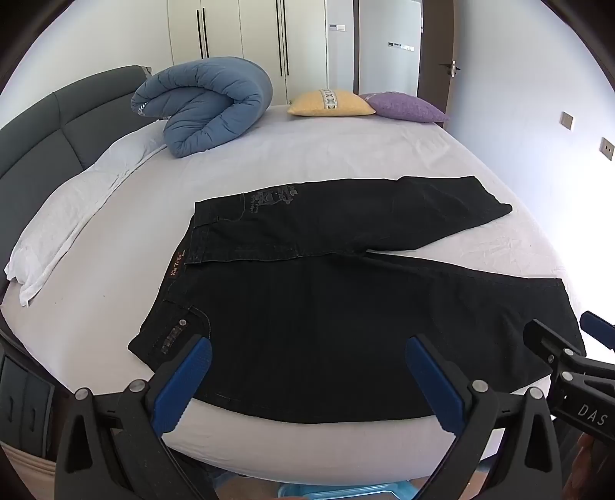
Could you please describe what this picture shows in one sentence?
A pair of black pants is spread out on a bed with a white sheet, with a rolled-up blue quilt and two pillows farther back and robotic grippers in the foreground.

Let me know the depth of the white-sheeted bed near (268, 162). (Unit: inches)
25.8 in

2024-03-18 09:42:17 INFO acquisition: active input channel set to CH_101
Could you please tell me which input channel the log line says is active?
The active input channel is CH_101.

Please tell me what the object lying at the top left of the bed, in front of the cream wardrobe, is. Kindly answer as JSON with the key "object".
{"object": "rolled-up blue quilt"}

between the point at (335, 362) and the black denim pants near (327, 307) which is further from camera
The black denim pants near (327, 307)

the point at (343, 398) vs the point at (301, 65), which is further away
The point at (301, 65)

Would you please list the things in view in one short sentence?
In view are black pants, a bed, a rolled quilt, pillows, a wardrobe, a door, wall sockets and gripper jaws.

